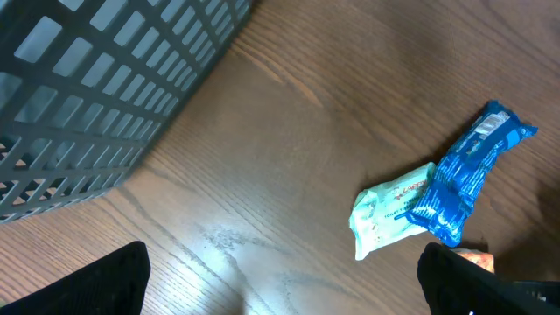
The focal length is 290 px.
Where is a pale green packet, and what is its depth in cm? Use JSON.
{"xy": [380, 227], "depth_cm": 32.6}
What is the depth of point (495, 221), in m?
0.35
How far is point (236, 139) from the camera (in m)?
0.38
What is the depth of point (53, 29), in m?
0.14
